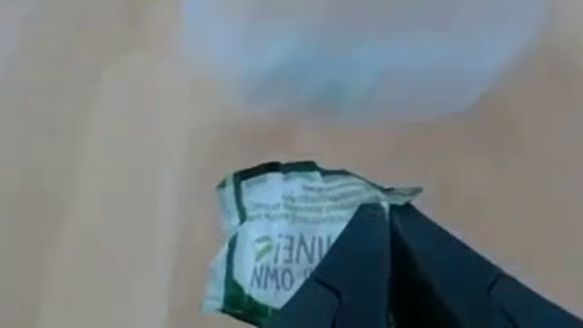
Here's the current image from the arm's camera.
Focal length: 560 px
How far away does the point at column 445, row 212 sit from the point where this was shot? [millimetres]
219

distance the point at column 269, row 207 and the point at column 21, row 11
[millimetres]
259

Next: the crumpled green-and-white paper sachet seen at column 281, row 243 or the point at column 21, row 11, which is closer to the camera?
crumpled green-and-white paper sachet seen at column 281, row 243

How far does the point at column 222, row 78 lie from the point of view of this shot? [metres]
0.272

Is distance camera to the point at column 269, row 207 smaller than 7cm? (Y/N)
N.

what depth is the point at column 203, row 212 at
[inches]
9.0

